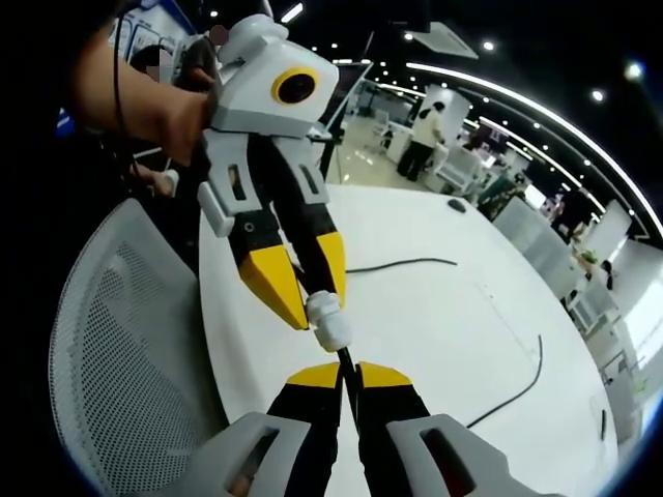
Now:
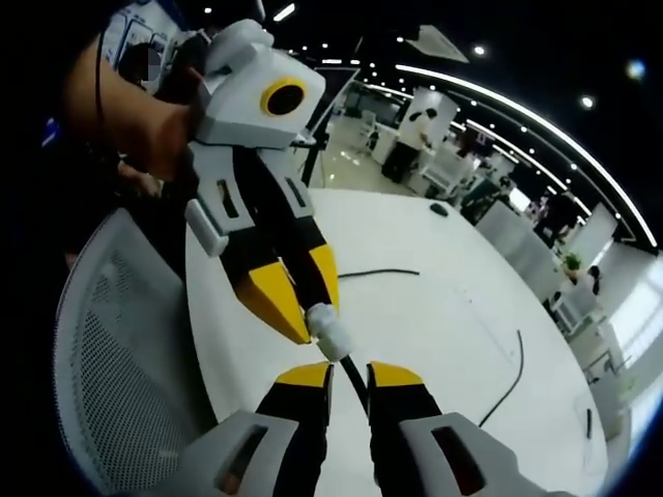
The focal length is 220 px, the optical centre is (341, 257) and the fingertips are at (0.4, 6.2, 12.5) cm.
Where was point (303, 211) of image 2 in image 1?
[315, 198]
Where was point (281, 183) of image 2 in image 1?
[295, 170]
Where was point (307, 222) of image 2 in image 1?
[318, 208]
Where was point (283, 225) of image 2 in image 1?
[292, 209]
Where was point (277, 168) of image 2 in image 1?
[292, 155]
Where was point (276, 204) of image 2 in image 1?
[287, 189]
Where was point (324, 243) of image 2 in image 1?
[334, 231]
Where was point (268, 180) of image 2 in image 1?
[282, 167]
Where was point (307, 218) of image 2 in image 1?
[318, 205]
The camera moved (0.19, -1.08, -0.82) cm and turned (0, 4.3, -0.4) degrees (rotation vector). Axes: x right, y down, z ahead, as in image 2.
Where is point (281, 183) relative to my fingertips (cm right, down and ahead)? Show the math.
In image 1: (295, 170)
Lens distortion: too large to triangulate
Depth ≈ 14.5 cm
Right of the camera ≈ -4.2 cm
Down from the camera ≈ -5.2 cm
Offset = (right, down, depth) − fingertips = (-4.2, -5.2, 14.5) − (0.4, 6.2, 12.5) = (-4.6, -11.4, 2.0) cm
Is that point where the fingertips would close? no
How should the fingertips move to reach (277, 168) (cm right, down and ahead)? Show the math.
In image 1: (292, 155)
Lens distortion: too large to triangulate
Depth ≈ 14.8 cm
Right of the camera ≈ -4.7 cm
Down from the camera ≈ -6.6 cm
Offset = (right, down, depth) − fingertips = (-4.7, -6.6, 14.8) − (0.4, 6.2, 12.5) = (-5.1, -12.8, 2.3) cm
Is that point where the fingertips would close? no
